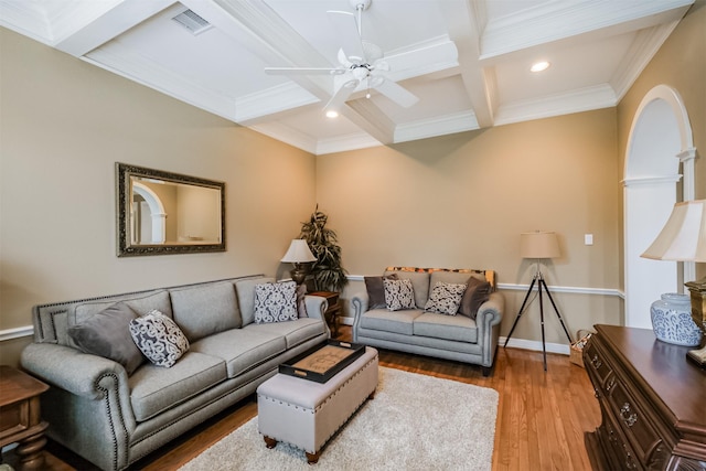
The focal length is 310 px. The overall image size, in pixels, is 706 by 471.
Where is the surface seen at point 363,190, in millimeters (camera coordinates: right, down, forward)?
(165, -711, 4898)

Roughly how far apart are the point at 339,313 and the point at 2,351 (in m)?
3.34

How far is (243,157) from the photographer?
12.8 feet

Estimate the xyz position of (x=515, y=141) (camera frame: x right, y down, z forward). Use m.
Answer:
(2.04, -1.18, 3.91)

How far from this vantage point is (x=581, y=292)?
11.8 feet

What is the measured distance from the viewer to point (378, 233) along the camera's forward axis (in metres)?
4.80

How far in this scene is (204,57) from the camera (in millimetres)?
2781

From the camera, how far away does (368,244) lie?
4875 mm

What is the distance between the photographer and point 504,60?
8.20ft

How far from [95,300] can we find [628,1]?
439 centimetres

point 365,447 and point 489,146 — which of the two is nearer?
point 365,447

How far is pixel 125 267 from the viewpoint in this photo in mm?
2744

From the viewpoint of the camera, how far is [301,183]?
495 cm

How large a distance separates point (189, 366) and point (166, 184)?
70.5 inches

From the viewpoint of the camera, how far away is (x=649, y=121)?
269 cm

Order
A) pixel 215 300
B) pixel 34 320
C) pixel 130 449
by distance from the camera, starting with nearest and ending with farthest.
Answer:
pixel 130 449 < pixel 34 320 < pixel 215 300

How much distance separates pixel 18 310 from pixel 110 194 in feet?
3.38

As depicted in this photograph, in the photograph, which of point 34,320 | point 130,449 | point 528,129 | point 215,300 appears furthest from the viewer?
point 528,129

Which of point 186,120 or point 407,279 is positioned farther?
point 407,279

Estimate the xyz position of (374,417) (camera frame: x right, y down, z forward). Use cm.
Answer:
(17, 140, 240)

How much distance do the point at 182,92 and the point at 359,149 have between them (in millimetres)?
2540

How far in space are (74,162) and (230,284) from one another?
1.69 m

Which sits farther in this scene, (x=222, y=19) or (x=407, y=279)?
(x=407, y=279)
